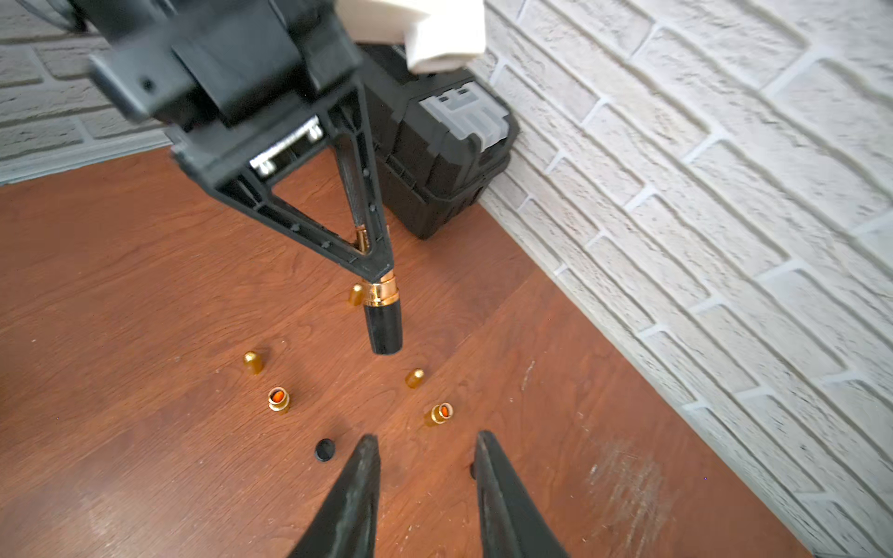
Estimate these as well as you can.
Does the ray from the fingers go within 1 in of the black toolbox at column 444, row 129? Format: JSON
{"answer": false}
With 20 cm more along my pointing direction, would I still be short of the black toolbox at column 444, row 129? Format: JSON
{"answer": true}
